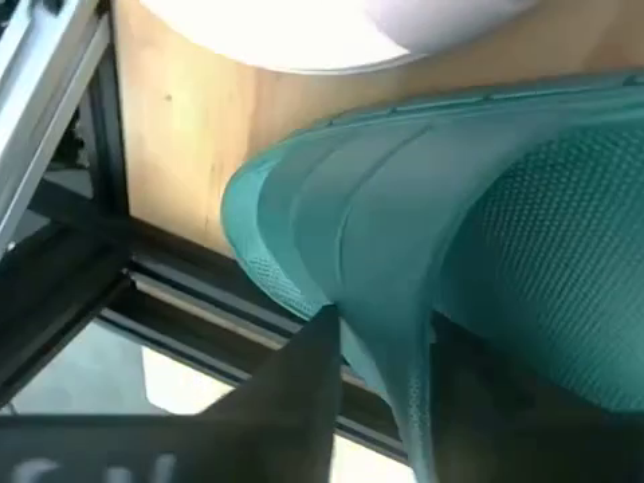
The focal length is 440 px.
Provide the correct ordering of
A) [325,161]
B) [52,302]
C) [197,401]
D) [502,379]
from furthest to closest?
[197,401] → [52,302] → [325,161] → [502,379]

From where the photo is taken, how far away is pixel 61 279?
0.683 feet

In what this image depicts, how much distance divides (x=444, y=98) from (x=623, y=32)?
0.153ft

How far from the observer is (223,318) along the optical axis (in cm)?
23.1

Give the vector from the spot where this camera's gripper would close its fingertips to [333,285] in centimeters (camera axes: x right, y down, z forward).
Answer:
(-1.2, -0.8, 0.3)

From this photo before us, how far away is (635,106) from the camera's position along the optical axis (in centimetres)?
10.3

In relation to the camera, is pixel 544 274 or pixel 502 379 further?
pixel 544 274

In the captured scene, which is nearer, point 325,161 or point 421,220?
point 421,220

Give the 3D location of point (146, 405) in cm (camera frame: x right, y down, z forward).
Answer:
(-12.9, 12.2, 32.5)

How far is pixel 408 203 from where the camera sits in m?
0.096

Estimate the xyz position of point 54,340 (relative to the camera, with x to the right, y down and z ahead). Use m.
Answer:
(-0.121, 0.045, 0.201)

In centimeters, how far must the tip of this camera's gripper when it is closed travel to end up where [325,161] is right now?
5.5

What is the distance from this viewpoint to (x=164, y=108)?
0.562ft

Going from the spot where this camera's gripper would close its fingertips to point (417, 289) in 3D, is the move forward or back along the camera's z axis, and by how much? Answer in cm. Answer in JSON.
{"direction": "back", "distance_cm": 2.3}

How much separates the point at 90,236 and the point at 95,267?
1.6 centimetres

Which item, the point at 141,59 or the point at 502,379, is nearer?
the point at 502,379

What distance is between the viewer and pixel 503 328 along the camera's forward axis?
140mm

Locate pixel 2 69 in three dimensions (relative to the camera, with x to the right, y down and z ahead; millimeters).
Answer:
(-108, -58, 151)

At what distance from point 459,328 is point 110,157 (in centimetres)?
17.3

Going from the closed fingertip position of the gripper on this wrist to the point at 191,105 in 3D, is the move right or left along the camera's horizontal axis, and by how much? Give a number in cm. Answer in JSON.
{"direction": "left", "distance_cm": 6.4}

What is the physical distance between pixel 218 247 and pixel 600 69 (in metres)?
0.165

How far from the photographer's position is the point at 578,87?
4.45 inches

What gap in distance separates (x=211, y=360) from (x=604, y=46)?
218mm

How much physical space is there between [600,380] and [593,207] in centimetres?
6.0

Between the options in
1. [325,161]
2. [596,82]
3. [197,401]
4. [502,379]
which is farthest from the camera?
[197,401]

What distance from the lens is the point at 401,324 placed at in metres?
0.089

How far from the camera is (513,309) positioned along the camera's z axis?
13.8 cm
